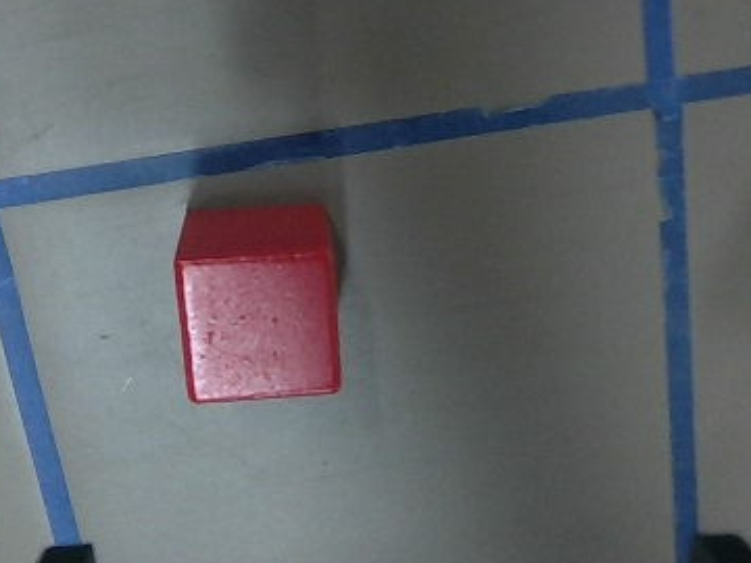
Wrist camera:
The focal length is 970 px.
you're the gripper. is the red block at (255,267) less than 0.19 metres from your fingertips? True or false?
True

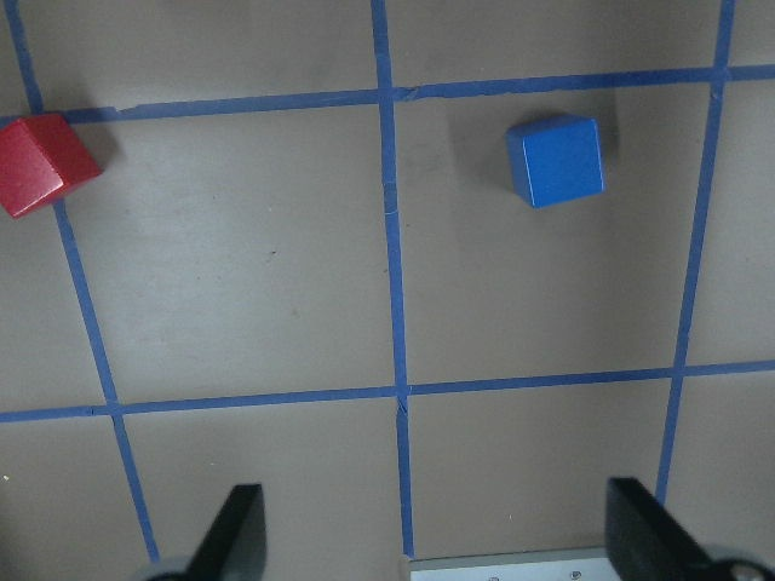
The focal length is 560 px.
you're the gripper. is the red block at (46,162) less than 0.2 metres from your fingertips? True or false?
False

